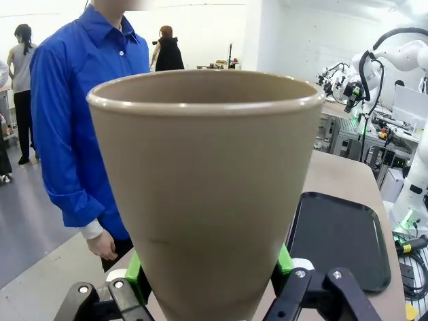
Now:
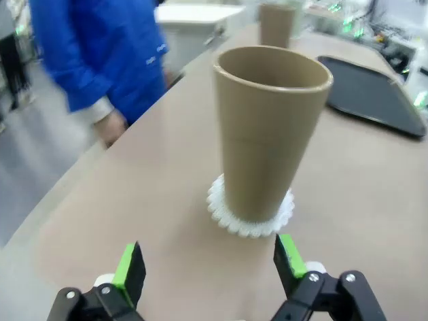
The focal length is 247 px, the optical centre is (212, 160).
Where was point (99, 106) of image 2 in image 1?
[91, 227]
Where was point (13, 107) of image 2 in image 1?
[20, 162]
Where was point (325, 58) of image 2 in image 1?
[309, 194]
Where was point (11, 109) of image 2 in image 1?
[19, 163]
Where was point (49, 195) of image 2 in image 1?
[44, 262]
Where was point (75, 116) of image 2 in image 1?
hidden
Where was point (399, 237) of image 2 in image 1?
out of view
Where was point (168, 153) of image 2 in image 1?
hidden
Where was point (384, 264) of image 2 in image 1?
out of view
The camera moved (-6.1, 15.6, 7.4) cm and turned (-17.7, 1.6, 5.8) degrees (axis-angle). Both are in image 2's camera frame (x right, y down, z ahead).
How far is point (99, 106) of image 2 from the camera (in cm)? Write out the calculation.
Same point in image 1: (91, 227)
Lens distortion: too large to triangulate
Depth by eye: about 54.1 cm
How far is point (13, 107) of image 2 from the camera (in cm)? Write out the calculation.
Same point in image 1: (20, 162)
Lens distortion: too large to triangulate
Depth by eye: about 229.4 cm
